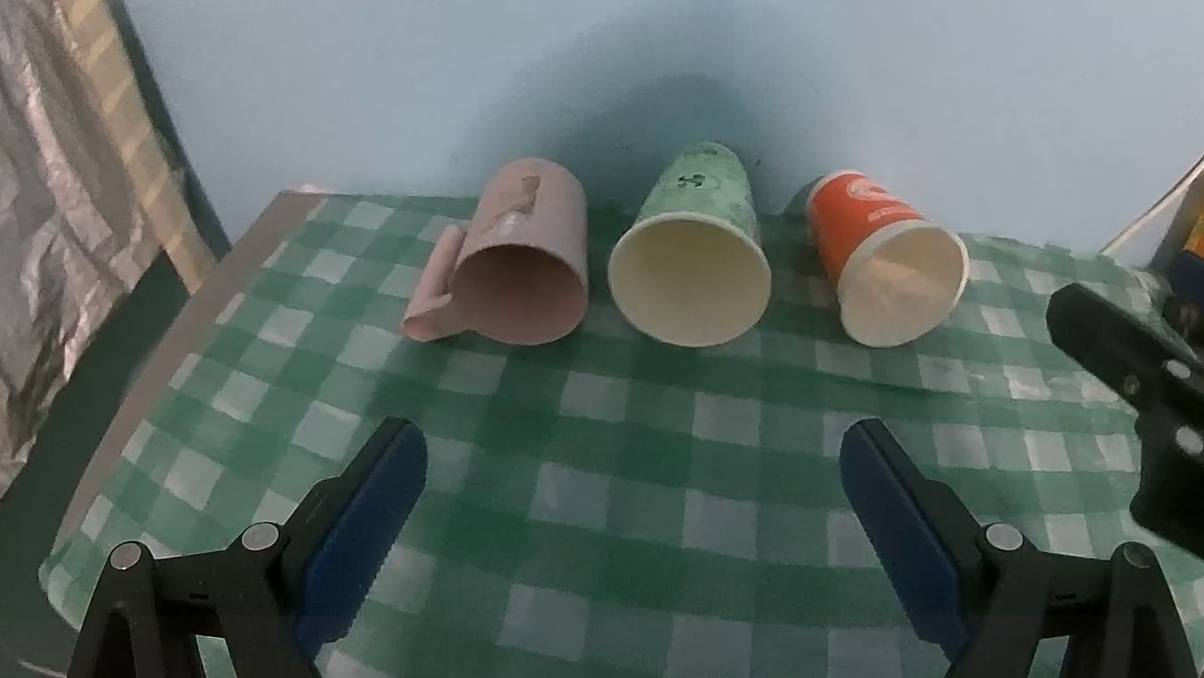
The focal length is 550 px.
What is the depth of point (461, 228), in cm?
37.0
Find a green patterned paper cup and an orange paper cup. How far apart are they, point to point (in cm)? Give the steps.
Green patterned paper cup: at (690, 276), depth ≈ 31.2 cm
Orange paper cup: at (898, 272), depth ≈ 34.3 cm
Difference across the image ≈ 14.9 cm
Depth difference = 34.3 - 31.2 = 3.1 cm
Total distance = √(difference across the image² + depth difference²) = √(14.9² + 3.1²) = 15.2 cm
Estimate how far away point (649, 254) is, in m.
0.298
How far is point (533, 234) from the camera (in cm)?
27.3
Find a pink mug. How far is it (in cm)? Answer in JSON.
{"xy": [512, 276], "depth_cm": 31.9}
